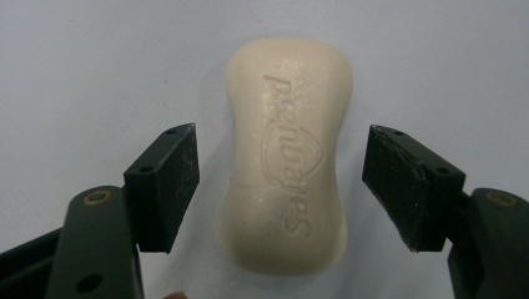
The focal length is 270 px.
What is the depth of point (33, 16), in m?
0.132
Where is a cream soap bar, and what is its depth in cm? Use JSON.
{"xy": [283, 226], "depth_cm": 9.5}
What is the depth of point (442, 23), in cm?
13.1
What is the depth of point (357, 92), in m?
0.130
